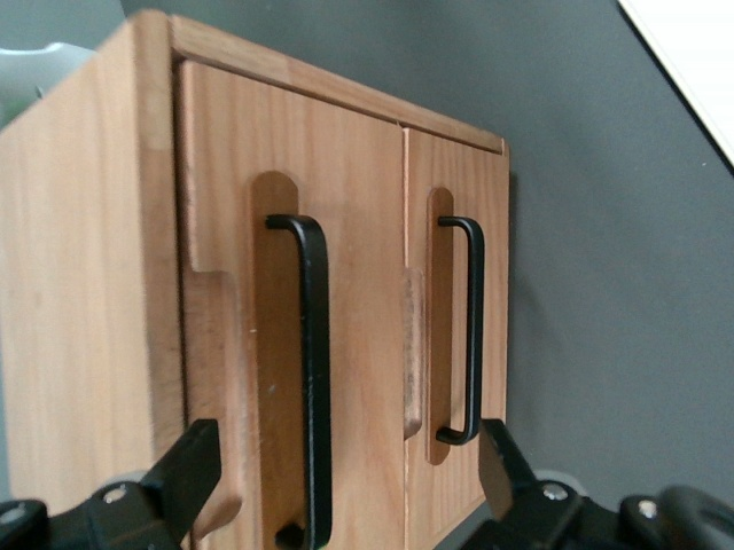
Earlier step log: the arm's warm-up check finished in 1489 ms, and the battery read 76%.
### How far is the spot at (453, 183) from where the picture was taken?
approx. 33.9 centimeters

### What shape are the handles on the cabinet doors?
They are long, straight bars with ends that bend in towards the doors.

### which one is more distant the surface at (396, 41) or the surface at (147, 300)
the surface at (396, 41)

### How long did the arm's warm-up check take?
The warm-up check took 1489 ms.

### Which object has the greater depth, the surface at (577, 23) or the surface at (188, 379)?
the surface at (577, 23)

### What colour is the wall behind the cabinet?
The wall is a dark bluish grey.

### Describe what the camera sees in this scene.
A small wooden cabinet with two doors stands near a wall, and each door has a handle fixed to a darker strip of wood. The two jaws of a gripper reach in from the bottom corners of the view.

